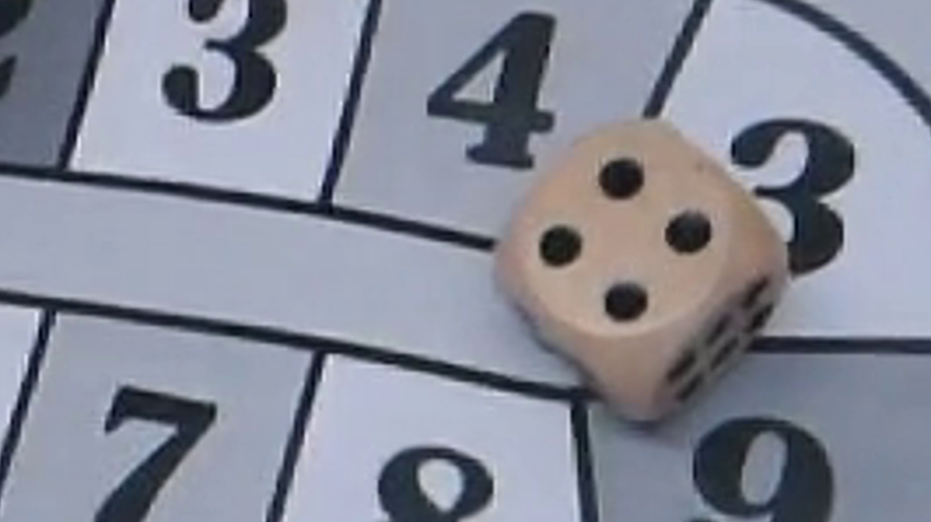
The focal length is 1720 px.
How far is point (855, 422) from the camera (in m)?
0.233
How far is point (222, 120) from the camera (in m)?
0.271
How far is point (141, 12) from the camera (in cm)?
28.0
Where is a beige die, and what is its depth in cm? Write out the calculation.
Pixel: (642, 275)
Edges: (543, 163), (733, 354)
Size in pixels = √((733 - 543)² + (354 - 163)²) = 269 px
Real size ≈ 3.6 cm
Distance from the camera = focal length × real size / size in pixels = 1720 × 3.6 / 269 = 23.0 cm
